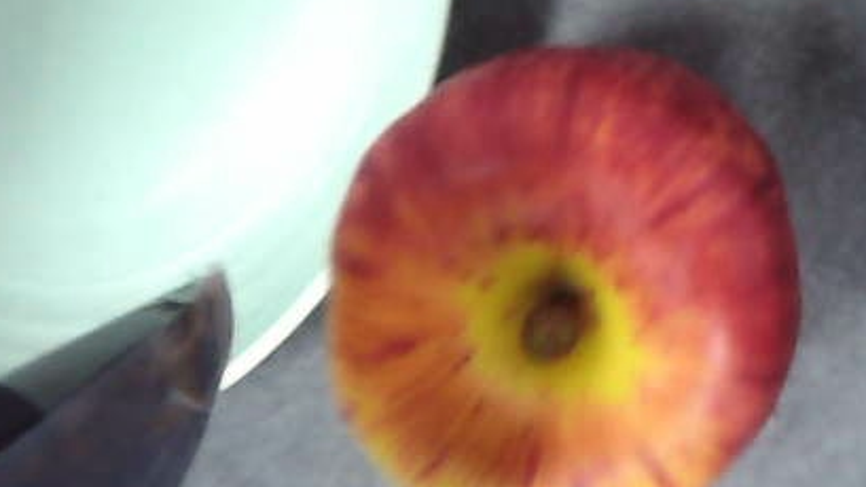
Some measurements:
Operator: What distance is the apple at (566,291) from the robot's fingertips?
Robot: 1.2 centimeters
